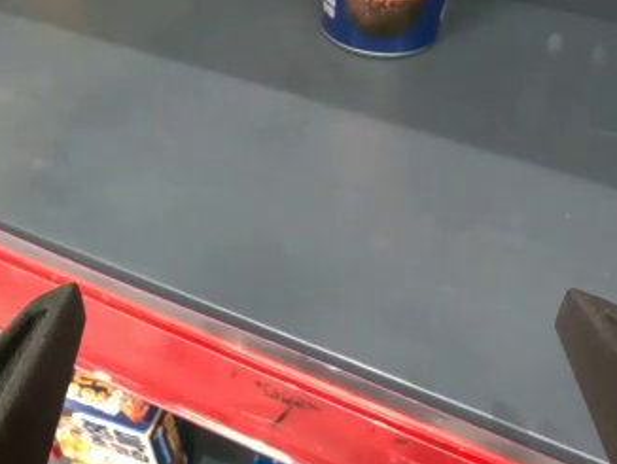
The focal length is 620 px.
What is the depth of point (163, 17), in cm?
38.0
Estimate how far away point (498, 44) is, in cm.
37.6
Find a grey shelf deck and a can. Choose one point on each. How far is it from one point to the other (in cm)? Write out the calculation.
Grey shelf deck: pixel (370, 205), depth ≈ 29.3 cm
Can: pixel (383, 19), depth ≈ 34.5 cm
Offset across the image ≈ 11.6 cm
Depth offset = 34.5 − 29.3 = 5.2 cm
Total distance = √(offset across the image² + depth offset²) = √(11.6² + 5.2²) = 12.7 cm
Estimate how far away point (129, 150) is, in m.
0.307
